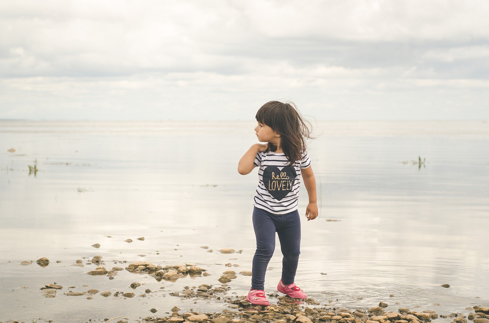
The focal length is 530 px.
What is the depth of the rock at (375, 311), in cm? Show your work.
Endpoints: (367, 311), (383, 310)
Physical size ≈ 15.1 cm
Size in pixels = √((383 − 367)² + (311 − 310)²) = 16 px
Depth = focal length × physical size ÷ size in pixels = 530 × 15.1 ÷ 16 = 500.2 cm
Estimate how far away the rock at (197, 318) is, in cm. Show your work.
Endpoints: (186, 319), (207, 316)
Physical size ≈ 18.8 cm
Size in pixels = √((207 − 186)² + (319 − 316)²) = 21 px
Depth = focal length × physical size ÷ size in pixels = 530 × 18.8 ÷ 21 = 474.5 cm
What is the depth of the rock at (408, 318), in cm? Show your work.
Endpoints: (399, 317), (417, 317)
Physical size ≈ 15.7 cm
Size in pixels = 417 − 399 = 18 px
Depth = focal length × physical size ÷ size in pixels = 530 × 15.7 ÷ 18 = 462.3 cm
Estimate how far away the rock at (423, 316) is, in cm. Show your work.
Endpoints: (412, 314), (431, 316)
Physical size ≈ 17.0 cm
Size in pixels = √((431 − 412)² + (316 − 314)²) = 19 px
Depth = focal length × physical size ÷ size in pixels = 530 × 17.0 ÷ 19 = 474.2 cm
